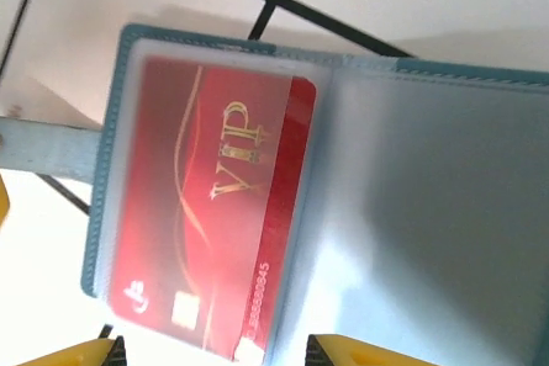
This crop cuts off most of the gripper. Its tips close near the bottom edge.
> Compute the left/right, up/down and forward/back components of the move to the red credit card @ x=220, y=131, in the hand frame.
0.1 in to the right, then 0.9 in up, then 2.7 in forward
